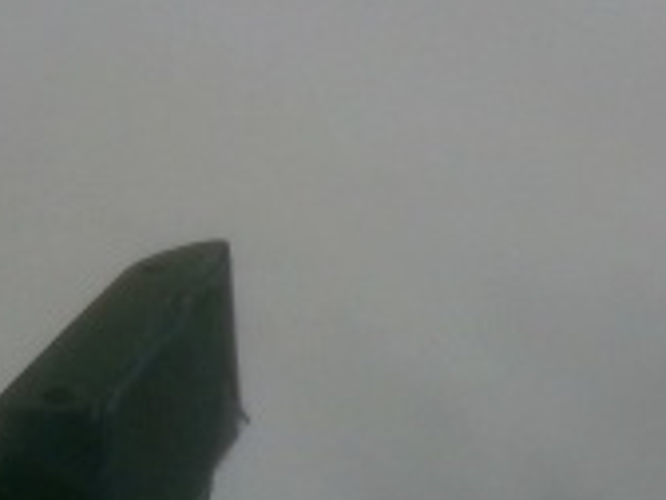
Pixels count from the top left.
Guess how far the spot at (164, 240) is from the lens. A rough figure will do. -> approximately 204 mm
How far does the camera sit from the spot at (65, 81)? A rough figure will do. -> approximately 251 mm
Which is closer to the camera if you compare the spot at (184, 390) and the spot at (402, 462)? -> the spot at (184, 390)
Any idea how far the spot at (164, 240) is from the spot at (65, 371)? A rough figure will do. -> approximately 131 mm
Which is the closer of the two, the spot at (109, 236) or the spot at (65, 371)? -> the spot at (65, 371)
